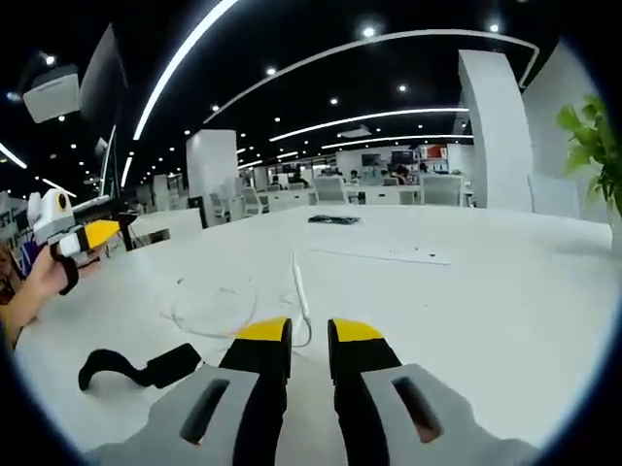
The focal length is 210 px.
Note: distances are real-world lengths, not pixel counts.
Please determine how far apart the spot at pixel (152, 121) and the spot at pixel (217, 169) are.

201.8cm.

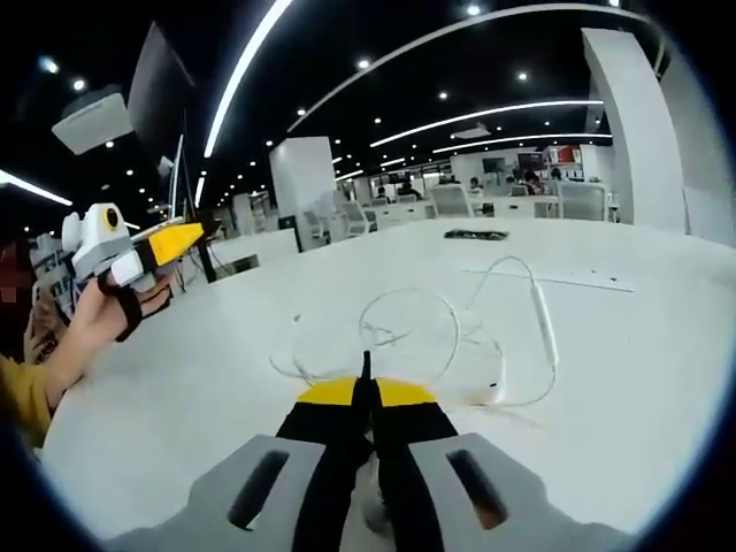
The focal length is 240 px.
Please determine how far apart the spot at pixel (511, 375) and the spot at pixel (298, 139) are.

524.1cm.

